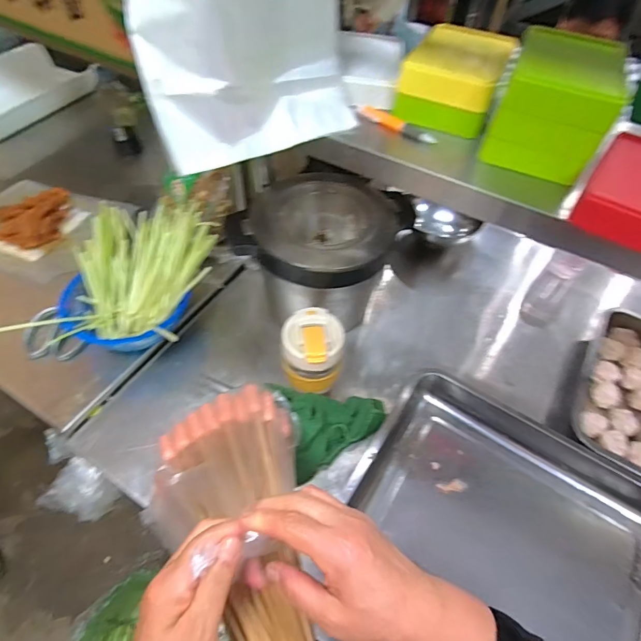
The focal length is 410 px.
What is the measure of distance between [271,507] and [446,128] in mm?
495

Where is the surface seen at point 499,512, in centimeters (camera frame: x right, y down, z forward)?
(23.5, 25.1, 53.5)

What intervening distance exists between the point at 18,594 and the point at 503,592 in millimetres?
1225

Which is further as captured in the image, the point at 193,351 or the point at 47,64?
the point at 47,64

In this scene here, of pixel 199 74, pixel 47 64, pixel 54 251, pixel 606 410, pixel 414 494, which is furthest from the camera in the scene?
pixel 47 64

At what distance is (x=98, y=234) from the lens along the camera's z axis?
25.30 inches

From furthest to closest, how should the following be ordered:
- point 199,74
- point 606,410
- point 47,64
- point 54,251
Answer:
point 47,64
point 54,251
point 606,410
point 199,74

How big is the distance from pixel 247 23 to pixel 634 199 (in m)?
0.527

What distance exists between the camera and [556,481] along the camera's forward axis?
555mm

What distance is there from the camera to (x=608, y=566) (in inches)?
19.84

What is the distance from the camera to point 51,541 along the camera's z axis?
1130 mm

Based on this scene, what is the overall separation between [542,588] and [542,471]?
0.140 m

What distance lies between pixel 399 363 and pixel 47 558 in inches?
44.89

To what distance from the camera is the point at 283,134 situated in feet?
1.673

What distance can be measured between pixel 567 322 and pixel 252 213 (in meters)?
0.582

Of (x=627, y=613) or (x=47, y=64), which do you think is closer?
(x=627, y=613)

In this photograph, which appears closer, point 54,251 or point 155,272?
point 155,272

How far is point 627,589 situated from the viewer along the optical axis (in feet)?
1.605

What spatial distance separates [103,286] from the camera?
2.108 feet

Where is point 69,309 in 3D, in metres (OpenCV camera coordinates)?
(-0.386, -0.016, 0.630)

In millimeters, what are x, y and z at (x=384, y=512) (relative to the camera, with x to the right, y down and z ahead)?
(85, 254, 542)

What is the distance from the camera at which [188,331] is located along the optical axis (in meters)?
0.675

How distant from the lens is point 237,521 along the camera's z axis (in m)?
0.301
